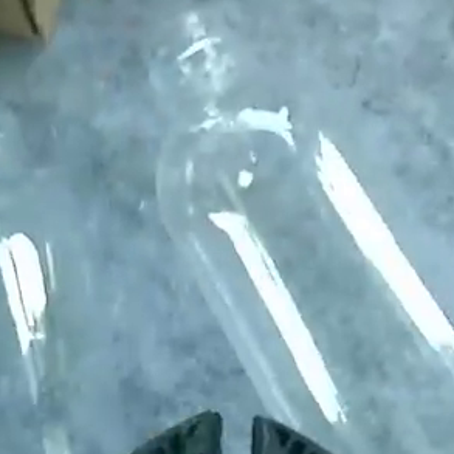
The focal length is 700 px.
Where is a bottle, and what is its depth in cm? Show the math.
Location: (381, 364)
Edges: (251, 377), (401, 249)
Apparent size = √((401 − 251)² + (377 − 249)²) = 197 px
Actual size ≈ 4.3 cm
Distance = focal length × actual size ÷ apparent size = 700 × 4.3 ÷ 197 = 15.3 cm
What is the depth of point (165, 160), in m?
0.15
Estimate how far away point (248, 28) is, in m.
0.16
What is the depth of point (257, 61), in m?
0.16
